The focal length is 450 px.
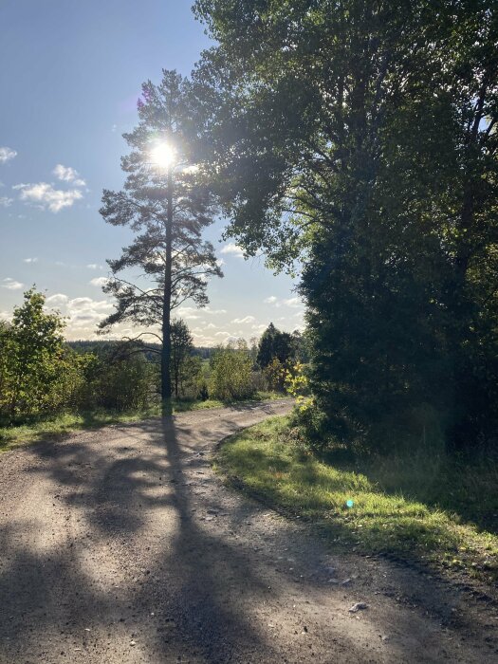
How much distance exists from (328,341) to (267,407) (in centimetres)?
1239

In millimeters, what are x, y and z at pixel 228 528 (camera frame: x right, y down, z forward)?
(-274, 2586, 5895)

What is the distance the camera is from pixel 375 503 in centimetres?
664

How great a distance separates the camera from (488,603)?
3727 millimetres

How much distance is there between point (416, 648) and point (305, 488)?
459cm

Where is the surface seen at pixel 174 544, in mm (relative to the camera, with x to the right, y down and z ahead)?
(-883, 2499, 5289)

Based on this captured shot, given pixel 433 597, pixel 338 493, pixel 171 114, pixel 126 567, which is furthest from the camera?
pixel 171 114

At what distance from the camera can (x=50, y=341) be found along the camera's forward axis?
15695mm

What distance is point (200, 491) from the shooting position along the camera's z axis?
779cm

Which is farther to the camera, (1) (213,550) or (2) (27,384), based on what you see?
(2) (27,384)

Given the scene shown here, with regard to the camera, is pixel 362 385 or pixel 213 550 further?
pixel 362 385

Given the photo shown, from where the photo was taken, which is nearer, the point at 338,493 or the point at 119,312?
the point at 338,493

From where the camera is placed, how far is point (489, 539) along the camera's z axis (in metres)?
5.05

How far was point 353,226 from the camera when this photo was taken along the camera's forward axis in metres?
10.8

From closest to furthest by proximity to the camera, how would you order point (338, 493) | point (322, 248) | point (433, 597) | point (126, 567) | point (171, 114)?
point (433, 597)
point (126, 567)
point (338, 493)
point (322, 248)
point (171, 114)

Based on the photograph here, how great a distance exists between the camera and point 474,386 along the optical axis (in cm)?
948

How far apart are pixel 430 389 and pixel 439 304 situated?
1.95 m

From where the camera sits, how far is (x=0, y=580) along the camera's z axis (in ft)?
14.1

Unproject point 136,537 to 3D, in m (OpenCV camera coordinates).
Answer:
(-1.38, 2.51, 5.48)

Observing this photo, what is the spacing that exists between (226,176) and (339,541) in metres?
10.5

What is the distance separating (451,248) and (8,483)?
1035cm

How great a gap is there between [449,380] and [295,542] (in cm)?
585

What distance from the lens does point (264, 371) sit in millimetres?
33906
